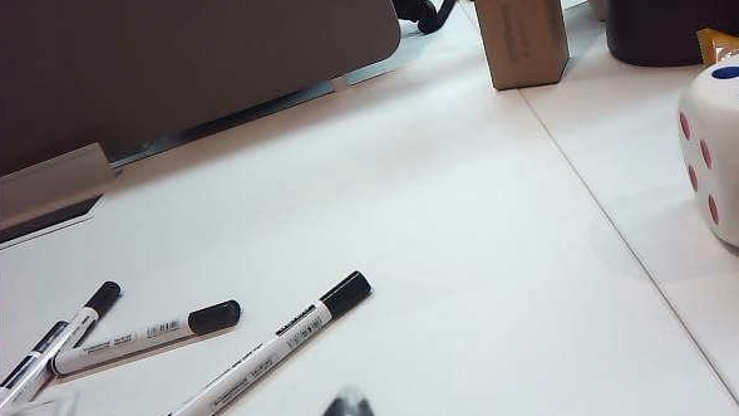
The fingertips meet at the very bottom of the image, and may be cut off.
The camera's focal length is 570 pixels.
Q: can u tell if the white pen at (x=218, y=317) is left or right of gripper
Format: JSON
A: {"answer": "left"}
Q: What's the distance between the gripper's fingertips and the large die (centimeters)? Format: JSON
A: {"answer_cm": 24.4}
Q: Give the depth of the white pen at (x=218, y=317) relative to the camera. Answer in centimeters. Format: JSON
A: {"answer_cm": 39.2}
